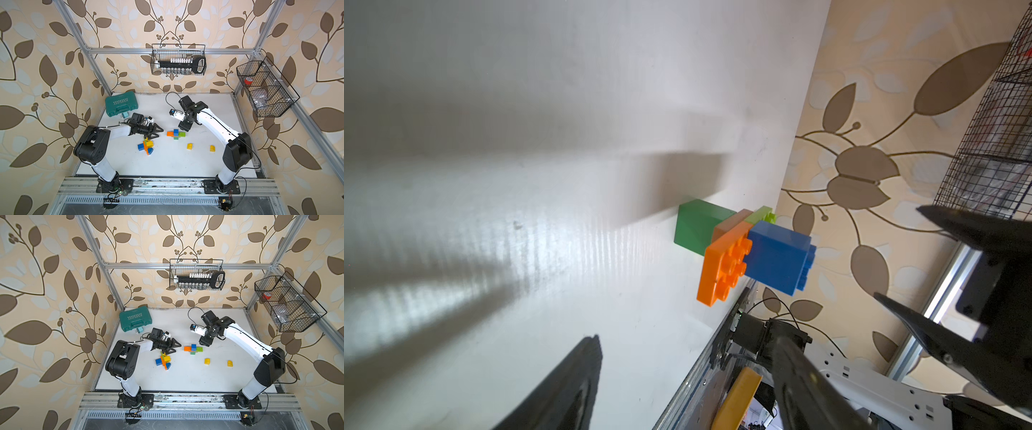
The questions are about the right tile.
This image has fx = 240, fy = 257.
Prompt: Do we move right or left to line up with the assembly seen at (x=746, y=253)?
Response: right

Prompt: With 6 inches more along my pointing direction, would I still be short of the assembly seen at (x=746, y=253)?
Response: nope

